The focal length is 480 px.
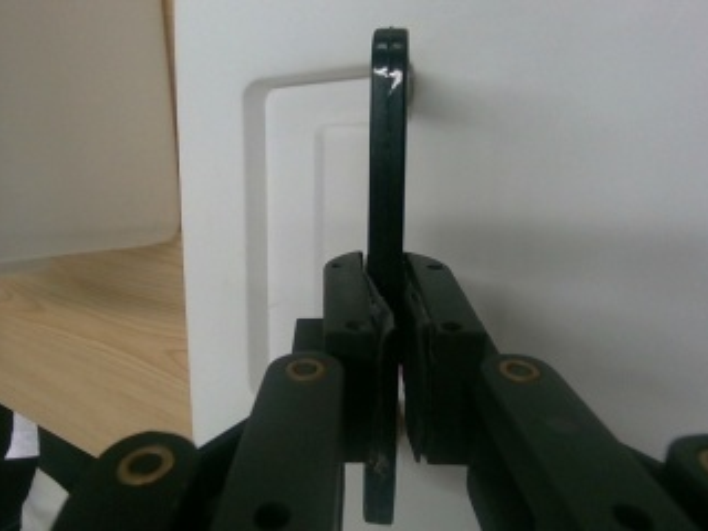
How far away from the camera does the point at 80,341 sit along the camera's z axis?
0.337 m

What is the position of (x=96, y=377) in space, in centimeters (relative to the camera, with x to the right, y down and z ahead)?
(-18.2, 7.9, 33.4)

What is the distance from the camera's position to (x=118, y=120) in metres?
0.231

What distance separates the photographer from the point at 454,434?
0.266 feet

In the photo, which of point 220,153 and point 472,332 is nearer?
point 472,332

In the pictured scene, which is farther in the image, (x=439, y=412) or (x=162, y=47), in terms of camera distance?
(x=162, y=47)

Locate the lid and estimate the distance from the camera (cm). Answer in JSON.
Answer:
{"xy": [591, 200], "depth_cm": 16.6}

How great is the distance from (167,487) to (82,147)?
0.678 feet

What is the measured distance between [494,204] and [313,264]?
0.283ft

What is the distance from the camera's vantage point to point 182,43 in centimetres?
24.8

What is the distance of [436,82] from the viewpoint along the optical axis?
7.30 inches

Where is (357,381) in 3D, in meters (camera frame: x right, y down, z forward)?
(0.001, 0.020, 0.081)

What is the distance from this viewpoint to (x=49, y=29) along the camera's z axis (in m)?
0.201

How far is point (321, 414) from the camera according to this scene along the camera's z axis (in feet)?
0.211

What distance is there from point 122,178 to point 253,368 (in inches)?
4.57

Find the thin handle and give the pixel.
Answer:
(388,167)

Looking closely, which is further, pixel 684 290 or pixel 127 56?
pixel 127 56

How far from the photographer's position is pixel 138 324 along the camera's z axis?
0.306m

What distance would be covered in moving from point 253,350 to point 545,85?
0.179 m
